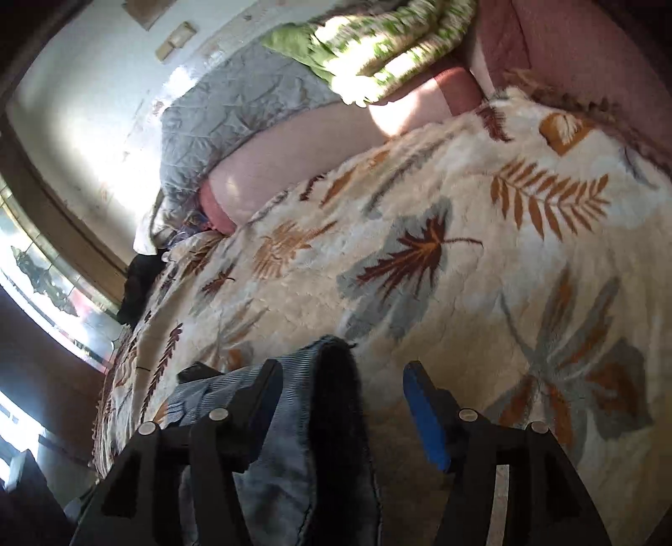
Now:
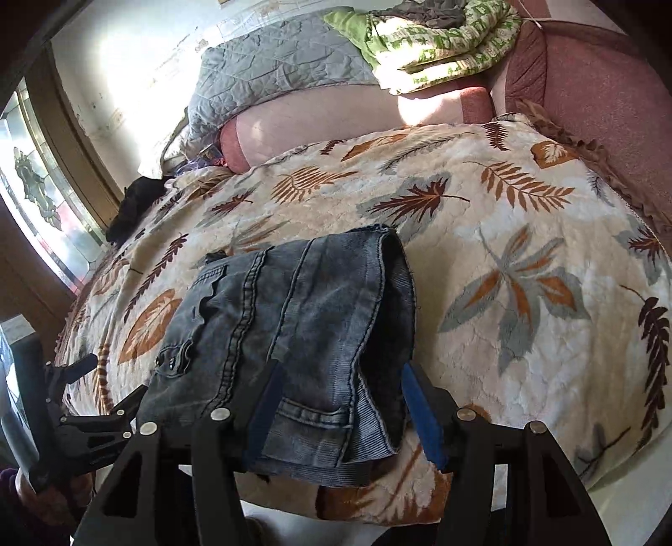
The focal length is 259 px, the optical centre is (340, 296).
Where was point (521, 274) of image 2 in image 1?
[564, 373]
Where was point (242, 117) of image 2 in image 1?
[214, 175]
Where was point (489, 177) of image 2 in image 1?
[501, 192]
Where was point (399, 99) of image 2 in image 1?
[371, 109]
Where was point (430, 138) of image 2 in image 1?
[418, 148]
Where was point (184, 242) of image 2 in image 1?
[180, 333]
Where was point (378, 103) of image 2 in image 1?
[349, 121]
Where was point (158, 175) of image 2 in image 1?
[153, 251]
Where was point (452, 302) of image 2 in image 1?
hidden
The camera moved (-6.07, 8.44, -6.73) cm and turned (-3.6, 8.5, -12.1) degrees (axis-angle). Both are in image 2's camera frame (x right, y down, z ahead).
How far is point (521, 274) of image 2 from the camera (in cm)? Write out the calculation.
In image 1: (564, 373)
Lens distortion: too large to triangulate
Estimated depth ≈ 19.4 cm
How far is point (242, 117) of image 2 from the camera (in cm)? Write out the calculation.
In image 1: (214, 175)
Lens distortion: too large to triangulate
Estimated depth ≈ 58.5 cm
